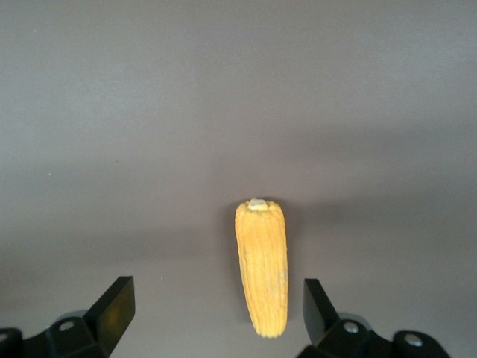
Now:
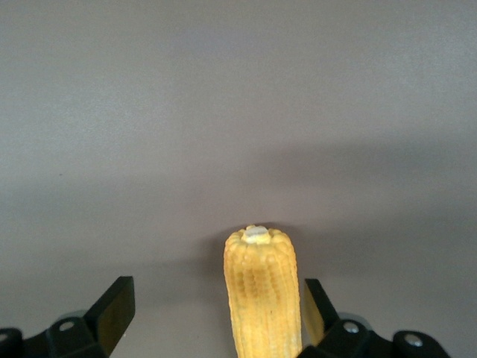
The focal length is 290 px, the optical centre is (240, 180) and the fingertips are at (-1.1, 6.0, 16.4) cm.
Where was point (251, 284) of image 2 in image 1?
[254, 237]
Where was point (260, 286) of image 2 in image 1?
[260, 238]
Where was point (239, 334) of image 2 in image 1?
[245, 272]
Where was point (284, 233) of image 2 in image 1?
[276, 204]
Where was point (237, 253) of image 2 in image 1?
[245, 217]
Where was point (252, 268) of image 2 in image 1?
[255, 226]
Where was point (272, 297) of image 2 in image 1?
[268, 246]
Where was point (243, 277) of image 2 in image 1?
[248, 233]
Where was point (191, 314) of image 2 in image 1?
[210, 261]
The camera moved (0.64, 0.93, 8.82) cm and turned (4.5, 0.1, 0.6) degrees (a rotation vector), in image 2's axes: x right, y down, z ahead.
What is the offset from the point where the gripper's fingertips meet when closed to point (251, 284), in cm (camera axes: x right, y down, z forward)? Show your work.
Match in image 1: (254, 237)
Lens distortion: small
With the camera's turn undone = (254, 237) rotated by (-4.5, -0.1, -0.6) degrees = (254, 261)
Parallax in y = 261 - 284 = -23 px
Pixels from centre = 261 - 180 = 81 px
Depth = (focal length · move down - pixels from centre · move ahead) / parallax = (290 · 0.93 - 81 · 8.82) / (-23) = (269.7 - 714.42) / (-23) = -444.72 / (-23) = 19.3 cm
Right of the camera = (x - centre x) · depth / focal length = (251 - 240) · 19.3 / 290 = 0.7 cm
Down from the camera = (y - centre y) · depth / focal length = (284 - 180) · 19.3 / 290 = 6.9 cm
From the fingertips = (right, down, depth) - fingertips = (0.7, 6.9, 19.3) - (-1.1, 6.0, 16.4) = (1.8, 0.9, 2.9) cm
Between the fingers? no
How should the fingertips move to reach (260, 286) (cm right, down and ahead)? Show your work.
Match in image 1: (260, 238)
Lens distortion: small
With the camera's turn undone = (260, 238) rotated by (-4.5, -0.1, -0.6) degrees = (261, 262)
Parallax in y = 262 - 286 = -24 px
Pixels from centre = 262 - 180 = 82 px
Depth = (focal length · move down - pixels from centre · move ahead) / parallax = (290 · 0.93 - 82 · 8.82) / (-24) = (269.7 - 723.24) / (-24) = -453.54 / (-24) = 18.9 cm
Right of the camera = (x - centre x) · depth / focal length = (260 - 240) · 18.9 / 290 = 1.3 cm
Down from the camera = (y - centre y) · depth / focal length = (286 - 180) · 18.9 / 290 = 6.9 cm
From the fingertips = (right, down, depth) - fingertips = (1.3, 6.9, 18.9) - (-1.1, 6.0, 16.4) = (2.4, 0.9, 2.5) cm
Between the fingers? no
